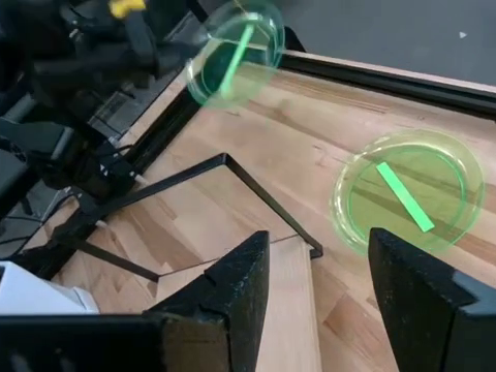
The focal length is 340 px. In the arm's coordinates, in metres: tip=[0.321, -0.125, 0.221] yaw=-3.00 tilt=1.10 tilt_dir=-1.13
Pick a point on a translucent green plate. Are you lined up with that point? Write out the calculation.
Translucent green plate: pixel (430, 160)
Going straight down, the gripper lands at: (445, 363)
Gap right in the image: about 0.039 m, after correcting for the viewing angle (in raw pixels, the point is left of the landing spot)
Gap up in the image: about 0.195 m
Image right, in the arm's axes = (cos(yaw), sin(yaw)) = (cos(-3.00), sin(-3.00)) = (-0.990, -0.141)
Image up, in the arm's axes = (-sin(yaw), cos(yaw)) = (0.141, -0.990)
Move = gap right * image right + gap up * image up = 0.039 * (-0.990, -0.141) + 0.195 * (0.141, -0.990) = (-0.011, -0.199) m
Goal = tip + move = (0.321, -0.125) + (-0.011, -0.199) = (0.310, -0.324) m
Distance to move = sqrt((-0.011)^2 + (-0.199)^2) = 0.199 m
Lined up (within 0.02 m)? 0.199 >= 0.02, so no
